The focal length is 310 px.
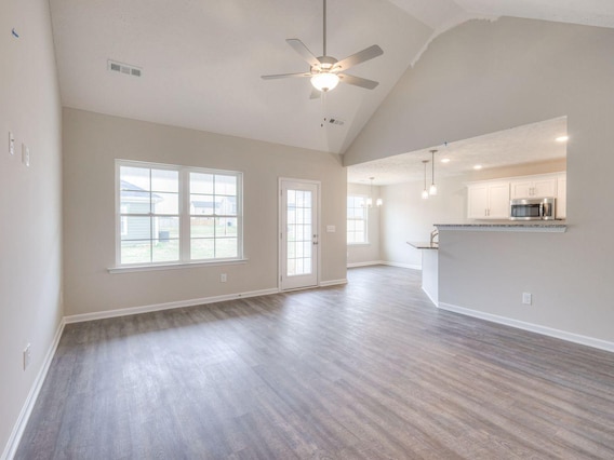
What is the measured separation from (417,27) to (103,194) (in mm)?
4914

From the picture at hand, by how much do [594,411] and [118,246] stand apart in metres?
5.29

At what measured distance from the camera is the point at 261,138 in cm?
554

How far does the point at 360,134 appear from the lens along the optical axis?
6.09 metres

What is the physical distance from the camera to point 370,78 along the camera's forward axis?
482 cm

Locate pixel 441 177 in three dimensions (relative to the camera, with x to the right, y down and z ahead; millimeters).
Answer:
(3409, -1322, 7737)

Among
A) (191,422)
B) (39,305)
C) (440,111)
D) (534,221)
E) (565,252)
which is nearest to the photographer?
(191,422)

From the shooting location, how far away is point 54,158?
3.50 metres

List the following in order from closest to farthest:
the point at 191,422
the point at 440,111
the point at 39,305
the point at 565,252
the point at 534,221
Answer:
the point at 191,422 < the point at 39,305 < the point at 565,252 < the point at 440,111 < the point at 534,221

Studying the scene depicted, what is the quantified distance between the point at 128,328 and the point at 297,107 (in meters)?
3.97

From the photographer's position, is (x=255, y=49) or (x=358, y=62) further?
(x=255, y=49)

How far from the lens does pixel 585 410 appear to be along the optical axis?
2.10 metres

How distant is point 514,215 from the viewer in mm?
5952

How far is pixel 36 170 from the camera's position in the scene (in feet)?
8.55

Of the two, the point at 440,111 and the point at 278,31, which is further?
the point at 440,111

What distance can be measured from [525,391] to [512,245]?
1990 millimetres

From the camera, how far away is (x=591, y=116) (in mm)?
3134

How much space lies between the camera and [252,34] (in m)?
3.75

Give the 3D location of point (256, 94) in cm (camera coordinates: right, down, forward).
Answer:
(-73, -199, 463)

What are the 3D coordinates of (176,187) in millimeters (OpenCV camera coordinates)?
(-2008, -663, 4940)

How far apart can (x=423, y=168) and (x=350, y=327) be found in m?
4.30

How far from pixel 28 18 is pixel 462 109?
4611mm

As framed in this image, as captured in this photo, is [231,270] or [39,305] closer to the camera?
[39,305]
